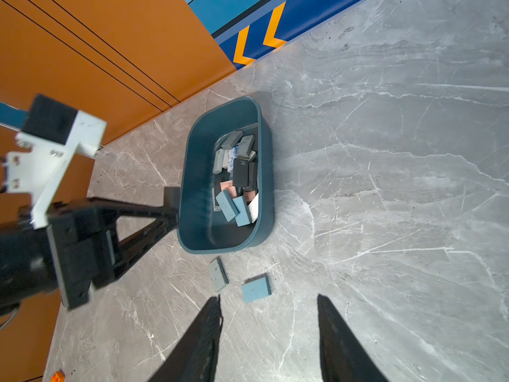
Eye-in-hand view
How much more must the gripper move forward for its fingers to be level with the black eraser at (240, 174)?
266 mm.
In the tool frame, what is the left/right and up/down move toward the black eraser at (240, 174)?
Left by 50 mm, down by 55 mm.
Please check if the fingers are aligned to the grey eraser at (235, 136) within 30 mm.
Nope.
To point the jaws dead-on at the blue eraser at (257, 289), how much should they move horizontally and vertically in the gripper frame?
Left by 19 mm, down by 184 mm.
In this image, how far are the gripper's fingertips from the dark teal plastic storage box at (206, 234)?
323 mm.
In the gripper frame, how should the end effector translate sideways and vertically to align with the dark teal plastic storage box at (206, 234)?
Left by 117 mm, down by 162 mm.
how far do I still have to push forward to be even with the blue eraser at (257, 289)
160 mm.
